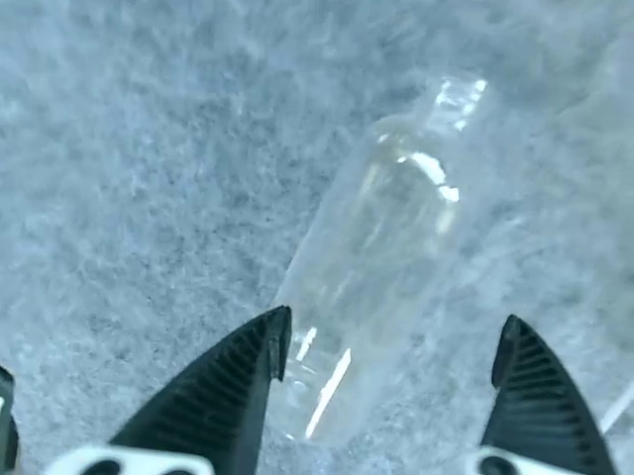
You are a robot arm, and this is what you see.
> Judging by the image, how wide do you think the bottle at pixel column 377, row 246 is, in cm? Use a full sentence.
The true width of the bottle at pixel column 377, row 246 is 4.6 centimetres.
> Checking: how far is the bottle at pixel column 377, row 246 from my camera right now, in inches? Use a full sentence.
The bottle at pixel column 377, row 246 has a depth from the camera of 5.9 inches.
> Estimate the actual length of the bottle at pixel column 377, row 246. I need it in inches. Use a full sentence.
Based on the photo, the length of the bottle at pixel column 377, row 246 is estimated at 5.5 inches.
